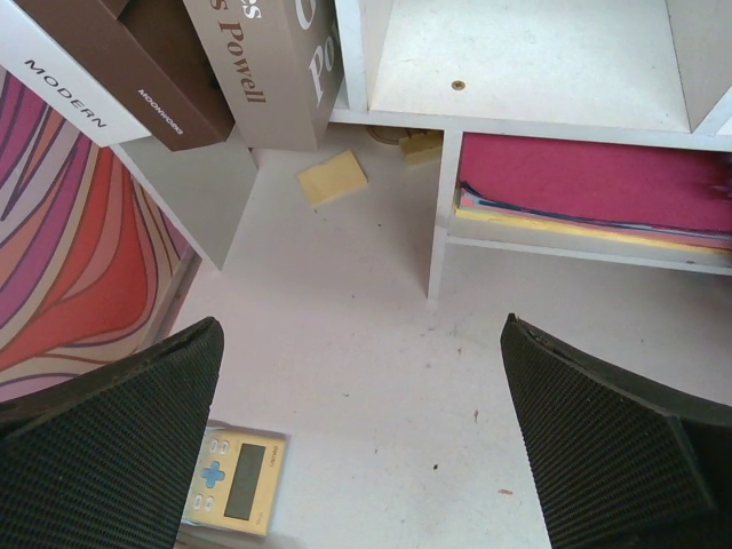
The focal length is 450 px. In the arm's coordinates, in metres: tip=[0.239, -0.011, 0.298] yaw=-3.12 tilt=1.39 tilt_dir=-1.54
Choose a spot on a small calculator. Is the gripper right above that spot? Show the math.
Small calculator: at (235, 480)
Going straight down, the gripper lands at: (389, 452)
Gap right in the picture ≈ -0.135 m
Gap up in the picture ≈ -0.023 m
Picture right, in the arm's axes = (cos(yaw), sin(yaw)) = (cos(-3.12), sin(-3.12)) = (-1.000, -0.022)
Picture up, in the arm's axes = (-sin(yaw), cos(yaw)) = (0.022, -1.000)
Move = gap right × picture right + gap up × picture up = -0.135 × (-1.000, -0.022) + (-0.023) × (0.022, -1.000) = (0.134, 0.026) m
Target = tip + move = (0.239, -0.011) + (0.134, 0.026) = (0.373, 0.015) m
Length of the move = √(0.134² + 0.026²) = 0.136 m
Lined up (within 0.02 m)? 0.136 ≥ 0.02, so no
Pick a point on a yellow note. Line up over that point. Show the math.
Yellow note: at (334, 177)
Going straight down, the gripper lands at: (389, 452)
Gap right in the picture ≈ -0.057 m
Gap up in the picture ≈ 0.316 m
Picture right, in the arm's axes = (cos(yaw), sin(yaw)) = (cos(-3.12), sin(-3.12)) = (-1.000, -0.022)
Picture up, in the arm's axes = (-sin(yaw), cos(yaw)) = (0.022, -1.000)
Move = gap right × picture right + gap up × picture up = -0.057 × (-1.000, -0.022) + 0.316 × (0.022, -1.000) = (0.064, -0.315) m
Target = tip + move = (0.239, -0.011) + (0.064, -0.315) = (0.303, -0.326) m
Length of the move = √(0.064² + (-0.315)²) = 0.321 m
Lined up to begin with (within 0.02 m)? 0.321 ≥ 0.02, so no
